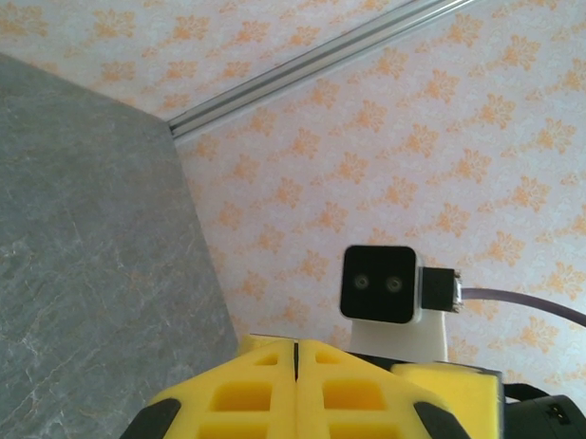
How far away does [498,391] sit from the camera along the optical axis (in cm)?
11.0

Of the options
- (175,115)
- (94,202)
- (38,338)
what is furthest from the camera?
(175,115)

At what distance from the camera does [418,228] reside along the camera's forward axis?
626mm

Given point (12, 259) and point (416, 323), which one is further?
point (12, 259)

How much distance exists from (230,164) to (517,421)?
60.7 cm

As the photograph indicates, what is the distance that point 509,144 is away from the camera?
58.6 centimetres

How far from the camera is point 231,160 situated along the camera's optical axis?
71.7 centimetres

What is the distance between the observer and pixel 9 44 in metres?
0.40

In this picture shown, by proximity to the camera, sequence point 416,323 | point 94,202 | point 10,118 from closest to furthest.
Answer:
point 416,323 < point 10,118 < point 94,202

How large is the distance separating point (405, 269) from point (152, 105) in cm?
57.3

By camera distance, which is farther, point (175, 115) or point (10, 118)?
point (175, 115)

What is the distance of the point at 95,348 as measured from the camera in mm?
375

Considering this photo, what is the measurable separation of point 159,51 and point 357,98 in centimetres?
32.8

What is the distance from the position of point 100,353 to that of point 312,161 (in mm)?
447

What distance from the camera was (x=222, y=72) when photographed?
2.035 feet

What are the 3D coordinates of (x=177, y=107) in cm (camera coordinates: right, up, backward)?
(-21.3, 20.6, -68.2)

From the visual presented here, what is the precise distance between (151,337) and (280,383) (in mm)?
438

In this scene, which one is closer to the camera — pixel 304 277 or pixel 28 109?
pixel 28 109

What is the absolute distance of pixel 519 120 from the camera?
1.909 ft

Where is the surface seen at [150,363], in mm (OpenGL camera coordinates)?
(-169, -171, -438)

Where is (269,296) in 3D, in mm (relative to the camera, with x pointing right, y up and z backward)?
(-44, -144, -699)

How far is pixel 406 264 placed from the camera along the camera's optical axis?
7.72 inches

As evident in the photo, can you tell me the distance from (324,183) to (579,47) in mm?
435
